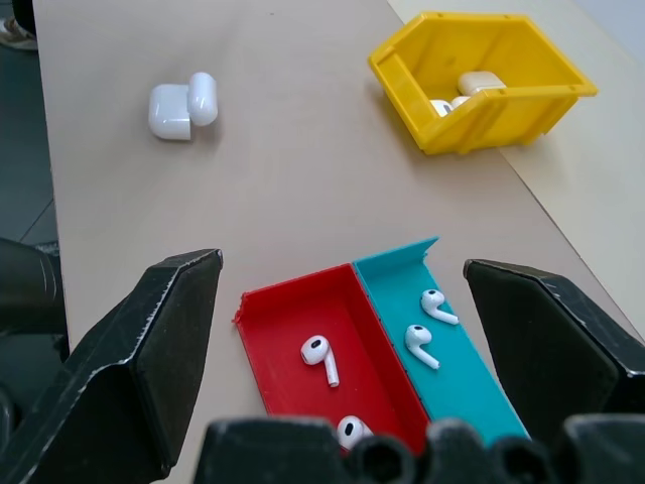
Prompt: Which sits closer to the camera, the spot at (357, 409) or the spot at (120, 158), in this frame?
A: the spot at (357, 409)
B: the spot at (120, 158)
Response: A

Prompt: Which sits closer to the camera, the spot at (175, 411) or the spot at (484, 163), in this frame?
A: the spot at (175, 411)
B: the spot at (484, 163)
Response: A

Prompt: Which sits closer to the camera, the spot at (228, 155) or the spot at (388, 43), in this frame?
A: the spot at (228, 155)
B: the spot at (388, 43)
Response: A

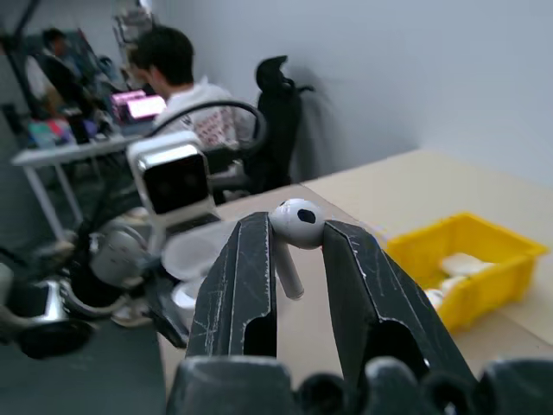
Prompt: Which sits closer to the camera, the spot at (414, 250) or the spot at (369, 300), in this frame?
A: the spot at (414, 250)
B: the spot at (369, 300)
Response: B

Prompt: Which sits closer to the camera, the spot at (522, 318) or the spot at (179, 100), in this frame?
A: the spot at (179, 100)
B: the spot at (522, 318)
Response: B

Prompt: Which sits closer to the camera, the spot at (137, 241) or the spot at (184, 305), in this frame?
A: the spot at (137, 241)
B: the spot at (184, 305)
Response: B

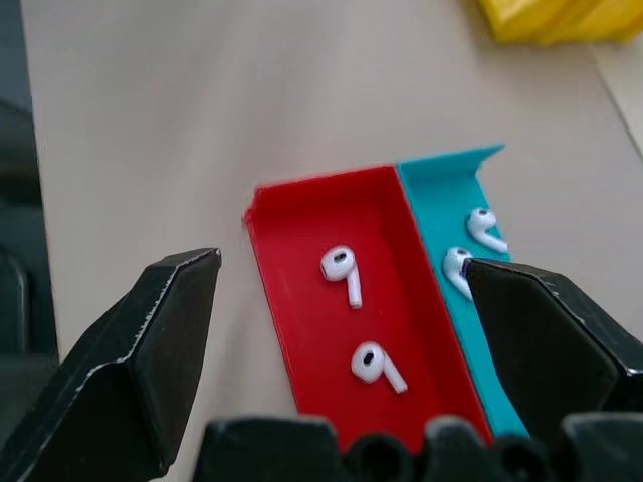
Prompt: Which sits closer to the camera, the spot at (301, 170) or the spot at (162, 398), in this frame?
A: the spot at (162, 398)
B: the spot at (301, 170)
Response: A

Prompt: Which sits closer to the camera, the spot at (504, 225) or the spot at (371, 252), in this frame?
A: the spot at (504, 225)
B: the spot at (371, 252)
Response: B

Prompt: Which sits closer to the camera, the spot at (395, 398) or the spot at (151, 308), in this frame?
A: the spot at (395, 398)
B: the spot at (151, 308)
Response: B

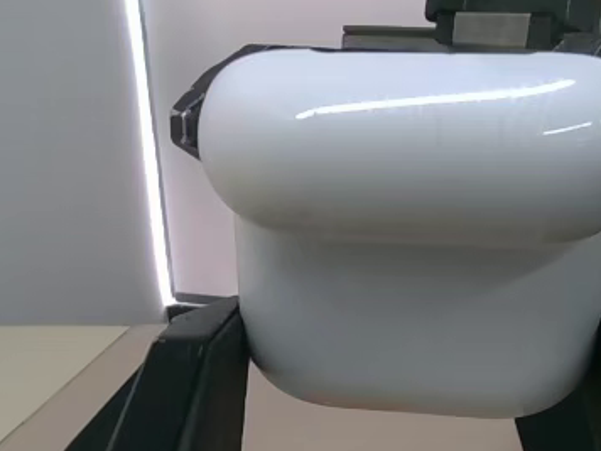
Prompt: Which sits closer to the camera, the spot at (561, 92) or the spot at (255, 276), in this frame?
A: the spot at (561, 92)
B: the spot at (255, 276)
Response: A

